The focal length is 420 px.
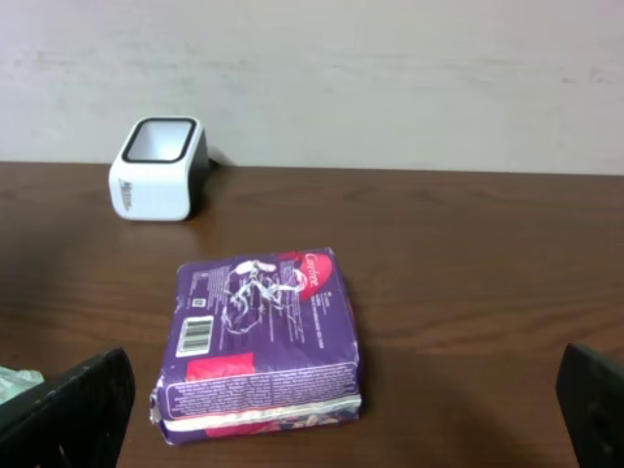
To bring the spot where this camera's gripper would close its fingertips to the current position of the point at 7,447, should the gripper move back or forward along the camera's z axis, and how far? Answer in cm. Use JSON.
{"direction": "back", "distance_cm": 3.1}

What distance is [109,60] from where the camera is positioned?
0.55 meters

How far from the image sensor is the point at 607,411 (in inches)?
2.99

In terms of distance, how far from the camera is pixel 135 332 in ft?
1.12

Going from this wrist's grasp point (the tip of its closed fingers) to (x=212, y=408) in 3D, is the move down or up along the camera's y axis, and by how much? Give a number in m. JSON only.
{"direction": "down", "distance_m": 0.059}

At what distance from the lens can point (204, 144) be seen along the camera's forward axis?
0.53 m

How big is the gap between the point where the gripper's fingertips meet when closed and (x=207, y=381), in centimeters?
14.7

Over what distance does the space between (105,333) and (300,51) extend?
1.256 ft

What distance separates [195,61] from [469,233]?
395 mm

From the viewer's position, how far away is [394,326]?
33.2cm

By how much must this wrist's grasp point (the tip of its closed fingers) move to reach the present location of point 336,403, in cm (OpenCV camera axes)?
(0.8, 6.2, 14.6)

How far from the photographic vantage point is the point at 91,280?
1.314 ft

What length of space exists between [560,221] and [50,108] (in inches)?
26.39

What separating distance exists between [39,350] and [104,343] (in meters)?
0.05

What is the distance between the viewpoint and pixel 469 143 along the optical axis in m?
0.56

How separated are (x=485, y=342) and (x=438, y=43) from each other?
36.6 centimetres

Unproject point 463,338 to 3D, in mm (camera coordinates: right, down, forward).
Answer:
(117, 81, 318)

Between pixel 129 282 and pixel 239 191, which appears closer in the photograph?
pixel 129 282

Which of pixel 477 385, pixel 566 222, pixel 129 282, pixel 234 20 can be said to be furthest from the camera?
pixel 234 20

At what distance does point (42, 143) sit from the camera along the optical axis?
622 millimetres

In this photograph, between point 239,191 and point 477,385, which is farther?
point 239,191

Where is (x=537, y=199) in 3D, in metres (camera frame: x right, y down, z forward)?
(0.280, -0.043, 0.504)

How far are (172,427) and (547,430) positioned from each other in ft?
0.73

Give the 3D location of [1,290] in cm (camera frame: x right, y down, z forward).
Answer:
(-27.5, 5.0, 39.1)

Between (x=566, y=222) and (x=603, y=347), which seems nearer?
(x=603, y=347)

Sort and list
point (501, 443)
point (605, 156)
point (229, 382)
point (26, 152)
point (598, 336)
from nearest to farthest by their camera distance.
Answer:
point (229, 382), point (501, 443), point (598, 336), point (605, 156), point (26, 152)

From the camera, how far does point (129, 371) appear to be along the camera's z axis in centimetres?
9.8
